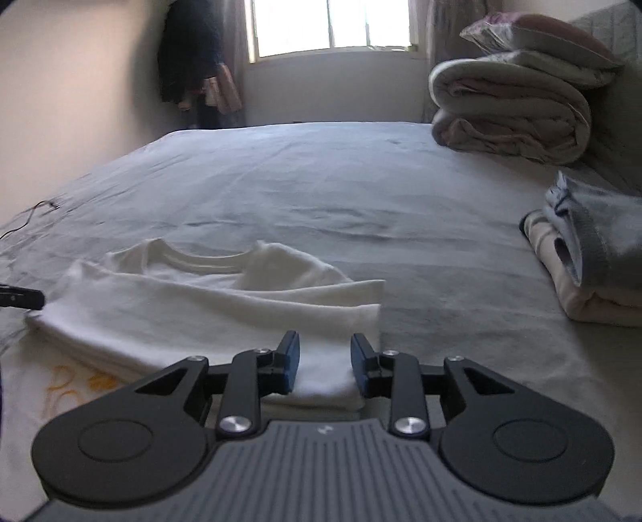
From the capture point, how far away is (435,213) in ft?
1.144

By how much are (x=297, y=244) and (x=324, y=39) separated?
7.759 ft

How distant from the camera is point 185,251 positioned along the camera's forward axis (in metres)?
0.311

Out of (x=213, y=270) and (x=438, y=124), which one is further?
(x=438, y=124)

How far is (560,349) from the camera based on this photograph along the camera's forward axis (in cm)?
15.9

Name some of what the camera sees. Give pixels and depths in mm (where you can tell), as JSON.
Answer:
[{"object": "white T-shirt", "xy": [209, 305], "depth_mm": 194}, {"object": "cable", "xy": [29, 217]}]

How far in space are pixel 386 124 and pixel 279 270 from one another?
3.282 feet

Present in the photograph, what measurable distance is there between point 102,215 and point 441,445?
633 millimetres

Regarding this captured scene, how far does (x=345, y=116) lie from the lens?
2065 mm

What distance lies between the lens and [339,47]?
73.59 inches

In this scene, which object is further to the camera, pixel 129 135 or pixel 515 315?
pixel 129 135

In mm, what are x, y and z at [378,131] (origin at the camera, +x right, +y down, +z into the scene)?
(177, -449, 908)

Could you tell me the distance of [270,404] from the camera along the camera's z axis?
0.456ft

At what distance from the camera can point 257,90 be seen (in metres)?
2.106

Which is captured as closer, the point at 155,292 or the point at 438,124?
the point at 155,292

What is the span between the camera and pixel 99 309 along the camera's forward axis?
212mm

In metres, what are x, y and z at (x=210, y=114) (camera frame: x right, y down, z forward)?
(-0.942, -1.263, 2.112)

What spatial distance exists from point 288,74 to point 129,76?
1261 mm
